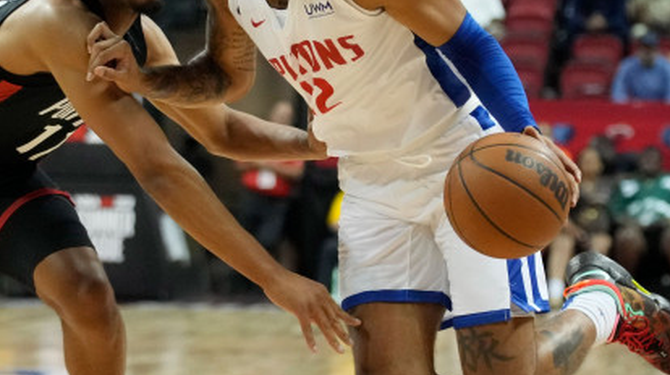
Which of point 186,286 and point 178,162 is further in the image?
point 186,286

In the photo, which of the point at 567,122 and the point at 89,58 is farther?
the point at 567,122

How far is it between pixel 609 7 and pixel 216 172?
4107 millimetres

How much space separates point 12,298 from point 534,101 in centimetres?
484

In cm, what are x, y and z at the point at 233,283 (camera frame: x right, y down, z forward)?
(-92, 88, 1362)

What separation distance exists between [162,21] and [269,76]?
1.21 m

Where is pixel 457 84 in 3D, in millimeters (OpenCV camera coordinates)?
(324, -273, 4006)

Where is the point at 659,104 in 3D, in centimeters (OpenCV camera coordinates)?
(270, -69, 1261)

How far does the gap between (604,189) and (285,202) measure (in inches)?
106

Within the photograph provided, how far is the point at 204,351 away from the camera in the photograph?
30.5 feet

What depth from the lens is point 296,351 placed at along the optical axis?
369 inches

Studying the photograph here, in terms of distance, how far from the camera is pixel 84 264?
4224 millimetres

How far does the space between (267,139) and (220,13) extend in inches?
17.9

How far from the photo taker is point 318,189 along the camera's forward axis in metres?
12.8

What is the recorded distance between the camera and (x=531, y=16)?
14728mm

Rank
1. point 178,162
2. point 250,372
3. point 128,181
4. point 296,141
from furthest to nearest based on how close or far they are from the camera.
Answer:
point 128,181, point 250,372, point 296,141, point 178,162

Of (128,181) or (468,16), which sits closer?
(468,16)

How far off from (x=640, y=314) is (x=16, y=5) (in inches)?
82.5

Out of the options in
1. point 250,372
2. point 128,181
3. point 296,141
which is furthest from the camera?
point 128,181

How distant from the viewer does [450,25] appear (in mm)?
3793

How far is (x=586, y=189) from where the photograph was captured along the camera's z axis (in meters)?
12.0

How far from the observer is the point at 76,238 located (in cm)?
432

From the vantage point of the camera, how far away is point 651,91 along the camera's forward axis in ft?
42.9
